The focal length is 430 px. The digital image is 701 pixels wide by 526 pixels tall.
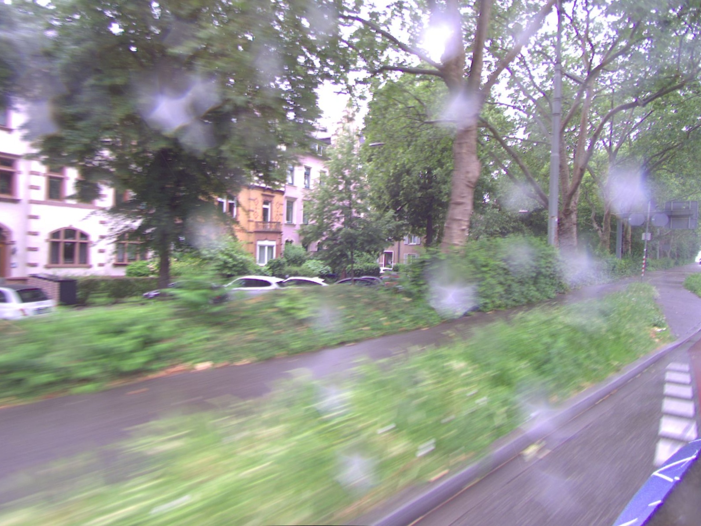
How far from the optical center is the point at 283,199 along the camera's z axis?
39587 mm

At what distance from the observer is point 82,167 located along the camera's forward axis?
1414 centimetres

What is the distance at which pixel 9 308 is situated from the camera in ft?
40.4

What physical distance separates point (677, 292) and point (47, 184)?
3597 cm

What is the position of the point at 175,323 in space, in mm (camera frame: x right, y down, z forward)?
(-2362, 792, 5721)

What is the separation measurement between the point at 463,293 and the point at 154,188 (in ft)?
32.9

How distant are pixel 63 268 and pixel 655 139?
37552mm

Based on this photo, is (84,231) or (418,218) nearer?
(84,231)

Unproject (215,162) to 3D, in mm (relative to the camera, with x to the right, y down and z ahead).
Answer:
(-5489, -3915, 17260)

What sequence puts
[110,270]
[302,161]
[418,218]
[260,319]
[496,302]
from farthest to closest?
[418,218], [110,270], [496,302], [302,161], [260,319]

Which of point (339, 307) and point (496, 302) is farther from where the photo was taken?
point (496, 302)

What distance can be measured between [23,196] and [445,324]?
81.5ft

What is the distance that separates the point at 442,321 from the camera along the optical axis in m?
9.07

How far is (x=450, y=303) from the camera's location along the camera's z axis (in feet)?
32.5

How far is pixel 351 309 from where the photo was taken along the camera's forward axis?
25.9ft

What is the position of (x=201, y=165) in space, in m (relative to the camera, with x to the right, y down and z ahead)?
(-5.91, -3.72, 16.86)

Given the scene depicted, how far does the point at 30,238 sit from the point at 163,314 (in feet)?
76.4

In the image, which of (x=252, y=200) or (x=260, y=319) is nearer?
(x=260, y=319)

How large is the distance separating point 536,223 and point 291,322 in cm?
6067

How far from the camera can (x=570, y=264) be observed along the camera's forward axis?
1793 cm

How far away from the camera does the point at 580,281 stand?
20055 millimetres

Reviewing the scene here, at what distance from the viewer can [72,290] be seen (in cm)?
1907

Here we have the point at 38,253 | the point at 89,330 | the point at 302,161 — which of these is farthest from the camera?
the point at 38,253
